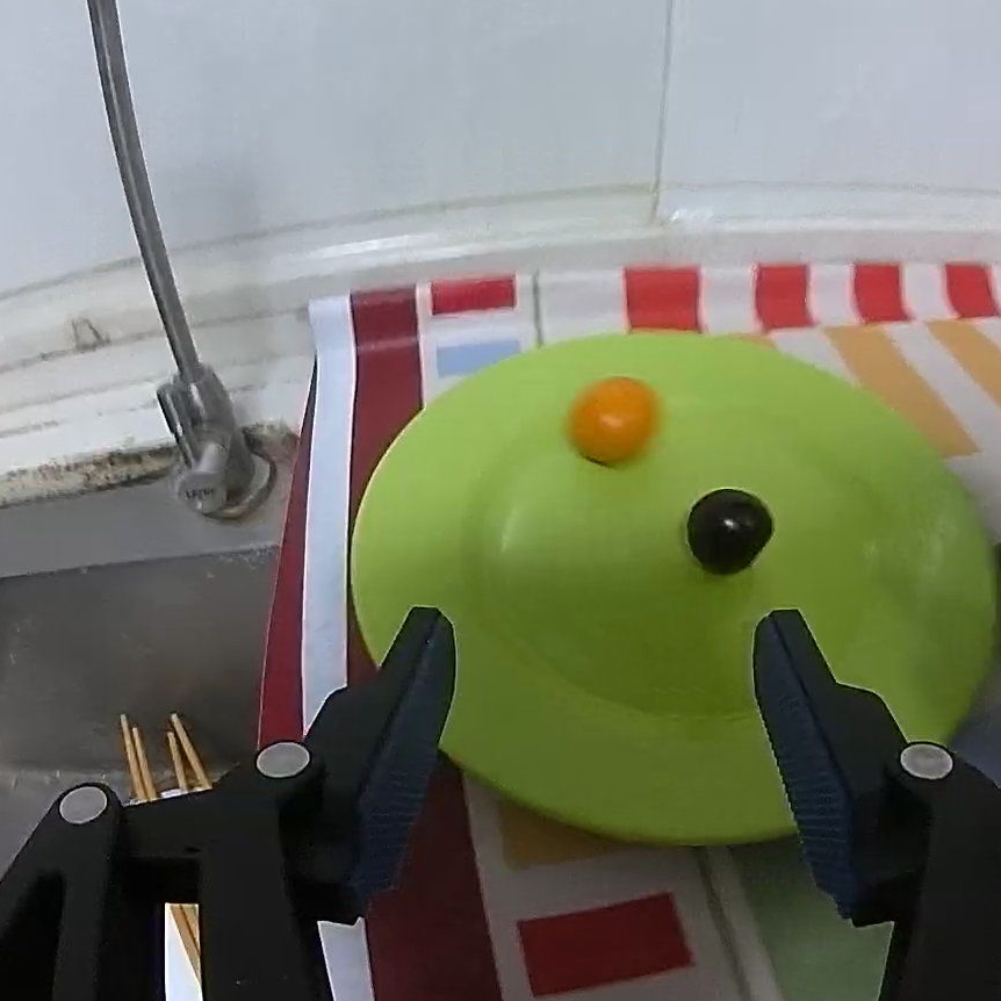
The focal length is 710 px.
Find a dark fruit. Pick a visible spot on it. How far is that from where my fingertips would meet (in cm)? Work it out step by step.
Where the fingertips would meet: at (602, 630), depth ≈ 13.1 cm
Dark fruit: at (728, 531), depth ≈ 21.9 cm
Ahead = object depth - fingertip depth = 21.9 - 13.1 = 8.8 cm
Right of the fingertips ≈ 3.9 cm
Down from the fingertips ≈ -0.8 cm
Total distance = sqrt(ahead^2 + right^2 + down^2) = sqrt(8.8^2 + 3.9^2 + (-0.8)^2) = 9.7 cm
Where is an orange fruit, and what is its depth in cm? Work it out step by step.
Position in the image: (612, 417)
Edge pixels: (598, 465), (626, 379)
Size in the image = sqrt((626 - 598)^2 + (465 - 379)^2) = 90 px
True size ≈ 3.4 cm
Distance = focal length * true size / size in the image = 710 * 3.4 / 90 = 26.8 cm
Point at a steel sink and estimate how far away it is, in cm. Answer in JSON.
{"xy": [30, 653], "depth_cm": 26.0}
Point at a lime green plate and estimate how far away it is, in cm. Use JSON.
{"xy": [612, 700], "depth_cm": 19.8}
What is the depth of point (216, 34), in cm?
23.8
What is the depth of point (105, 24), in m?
0.149
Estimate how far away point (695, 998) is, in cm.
13.6
